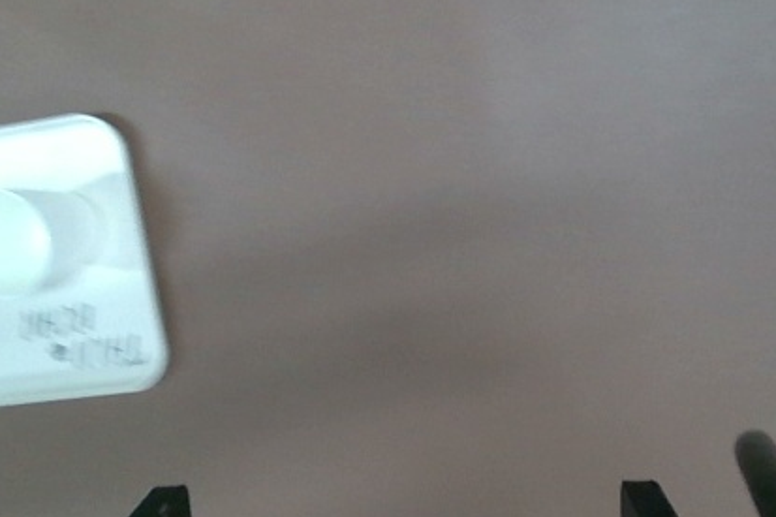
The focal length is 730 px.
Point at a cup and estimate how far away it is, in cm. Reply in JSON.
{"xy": [6, 241], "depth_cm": 51.7}
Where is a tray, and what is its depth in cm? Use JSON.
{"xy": [111, 187], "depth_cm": 56.5}
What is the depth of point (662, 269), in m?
0.524
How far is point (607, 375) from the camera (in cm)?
54.0
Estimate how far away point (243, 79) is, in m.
0.544
